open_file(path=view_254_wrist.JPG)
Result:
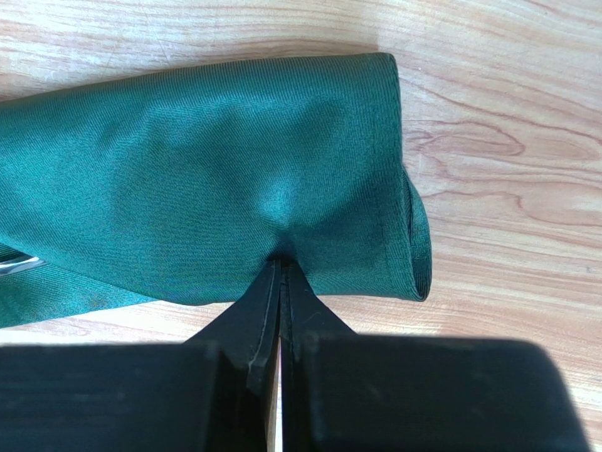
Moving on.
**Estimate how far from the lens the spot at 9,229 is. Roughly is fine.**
I'd say 142 millimetres.

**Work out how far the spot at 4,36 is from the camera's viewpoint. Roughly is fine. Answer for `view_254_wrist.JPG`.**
Close to 119 millimetres.

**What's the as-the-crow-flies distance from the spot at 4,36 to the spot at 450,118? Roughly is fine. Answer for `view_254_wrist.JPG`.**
About 142 millimetres, straight-line.

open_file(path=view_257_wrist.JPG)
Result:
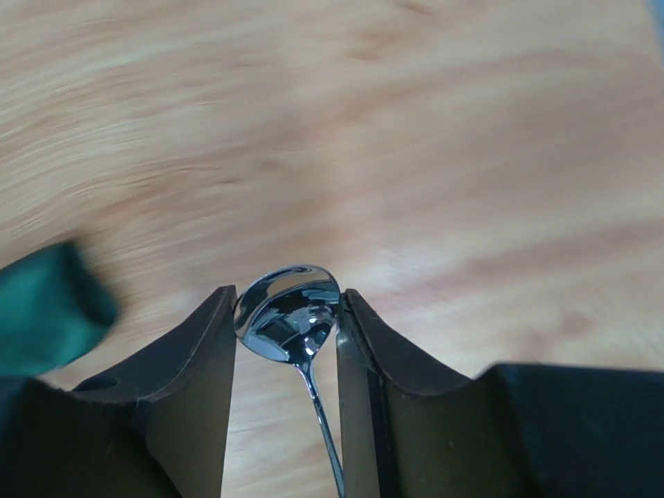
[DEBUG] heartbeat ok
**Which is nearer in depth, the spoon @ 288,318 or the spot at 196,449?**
Should be the spot at 196,449.

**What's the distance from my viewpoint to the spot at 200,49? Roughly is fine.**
About 301 millimetres.

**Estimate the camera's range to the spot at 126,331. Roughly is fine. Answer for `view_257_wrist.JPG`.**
316 millimetres.

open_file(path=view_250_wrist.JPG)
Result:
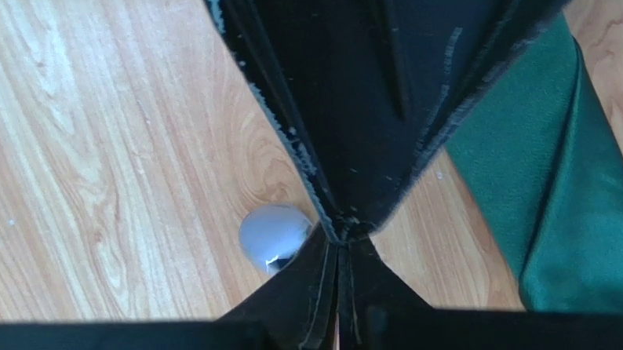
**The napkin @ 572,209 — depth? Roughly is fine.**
It's 260 millimetres away.

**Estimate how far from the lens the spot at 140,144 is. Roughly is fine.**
About 256 millimetres.

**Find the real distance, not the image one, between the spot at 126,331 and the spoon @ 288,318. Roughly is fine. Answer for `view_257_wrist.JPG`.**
That's roughly 230 millimetres.

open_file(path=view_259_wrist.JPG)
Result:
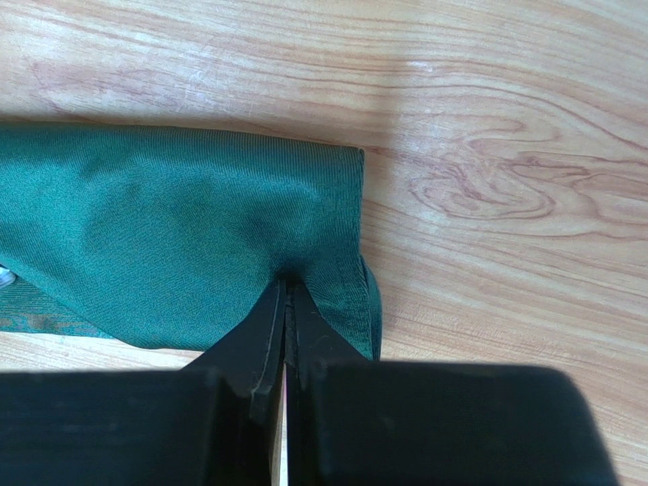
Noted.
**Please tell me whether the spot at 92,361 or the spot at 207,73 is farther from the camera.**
The spot at 92,361 is farther.

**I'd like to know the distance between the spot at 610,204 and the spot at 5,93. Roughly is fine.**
Looks like 201 millimetres.

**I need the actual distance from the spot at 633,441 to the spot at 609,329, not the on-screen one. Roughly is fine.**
~59 millimetres

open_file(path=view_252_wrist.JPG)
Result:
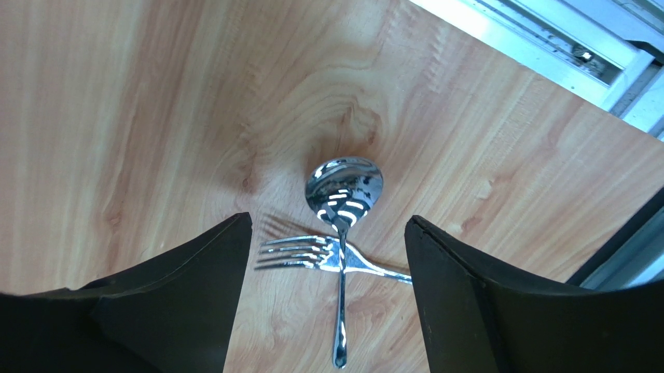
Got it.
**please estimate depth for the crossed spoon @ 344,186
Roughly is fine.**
151 millimetres, roughly.

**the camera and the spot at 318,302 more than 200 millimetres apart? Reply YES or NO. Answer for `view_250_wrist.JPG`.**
NO

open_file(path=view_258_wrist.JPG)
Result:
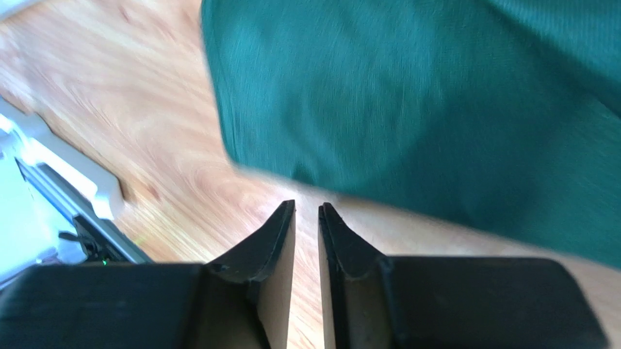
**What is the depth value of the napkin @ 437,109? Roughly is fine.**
104 millimetres from the camera.

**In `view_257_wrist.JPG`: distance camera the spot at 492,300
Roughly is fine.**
Depth: 310 millimetres.

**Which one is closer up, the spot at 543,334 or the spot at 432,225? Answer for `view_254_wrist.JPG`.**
The spot at 432,225 is closer to the camera.

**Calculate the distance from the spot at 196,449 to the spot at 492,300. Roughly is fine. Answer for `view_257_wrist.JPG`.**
About 263 millimetres apart.

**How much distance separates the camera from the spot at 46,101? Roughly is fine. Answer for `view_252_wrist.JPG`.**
The camera is 139 millimetres from the spot at 46,101.

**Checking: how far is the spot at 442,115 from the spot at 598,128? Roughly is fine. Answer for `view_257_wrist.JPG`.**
Around 97 millimetres.

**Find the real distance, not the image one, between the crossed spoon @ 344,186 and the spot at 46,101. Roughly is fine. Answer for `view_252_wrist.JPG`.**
Roughly 131 millimetres.

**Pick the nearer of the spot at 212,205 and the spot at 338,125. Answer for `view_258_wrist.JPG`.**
The spot at 338,125, I think.

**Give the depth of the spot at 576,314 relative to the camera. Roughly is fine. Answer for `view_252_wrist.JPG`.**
The camera is 46 millimetres from the spot at 576,314.

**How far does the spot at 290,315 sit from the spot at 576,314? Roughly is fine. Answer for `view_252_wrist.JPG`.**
It comes to 181 millimetres.

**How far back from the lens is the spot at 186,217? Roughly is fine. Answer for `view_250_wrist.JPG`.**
Estimated at 262 millimetres.

